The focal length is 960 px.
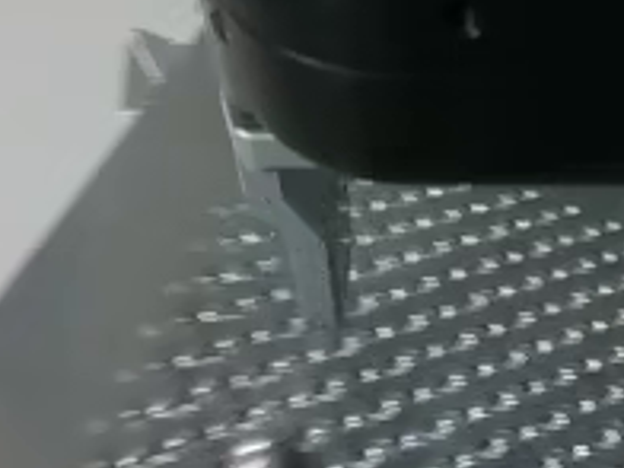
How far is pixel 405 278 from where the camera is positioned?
14.60 inches

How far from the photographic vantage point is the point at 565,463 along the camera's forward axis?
32.7 centimetres

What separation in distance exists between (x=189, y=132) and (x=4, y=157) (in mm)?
69

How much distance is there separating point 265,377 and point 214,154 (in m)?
0.106

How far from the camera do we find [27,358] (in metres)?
0.322

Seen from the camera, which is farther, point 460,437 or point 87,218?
point 87,218

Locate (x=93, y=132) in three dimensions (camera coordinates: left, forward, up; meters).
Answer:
(0.085, 0.400, 0.040)

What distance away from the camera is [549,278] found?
384mm

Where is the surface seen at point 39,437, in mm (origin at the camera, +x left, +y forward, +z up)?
(81, 304, -61)

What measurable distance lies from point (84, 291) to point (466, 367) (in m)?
0.135

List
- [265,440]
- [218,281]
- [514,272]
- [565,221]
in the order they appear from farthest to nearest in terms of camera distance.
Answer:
[565,221] > [514,272] > [218,281] > [265,440]

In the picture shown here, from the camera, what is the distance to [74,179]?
14.94 inches

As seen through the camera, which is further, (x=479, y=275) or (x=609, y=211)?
(x=609, y=211)

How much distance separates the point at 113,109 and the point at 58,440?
0.508 feet

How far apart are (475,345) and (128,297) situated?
125 mm

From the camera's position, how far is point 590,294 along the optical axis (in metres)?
0.381

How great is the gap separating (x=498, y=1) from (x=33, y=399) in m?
0.266

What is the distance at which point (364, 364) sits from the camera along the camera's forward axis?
34.1 cm

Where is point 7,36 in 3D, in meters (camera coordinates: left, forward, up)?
(0.125, 0.429, 0.082)

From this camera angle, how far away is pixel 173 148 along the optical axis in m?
0.395

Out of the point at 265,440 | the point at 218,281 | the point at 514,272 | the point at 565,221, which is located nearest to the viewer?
the point at 265,440

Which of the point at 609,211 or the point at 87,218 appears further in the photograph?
the point at 609,211

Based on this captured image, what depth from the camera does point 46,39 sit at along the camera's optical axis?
43.3 cm
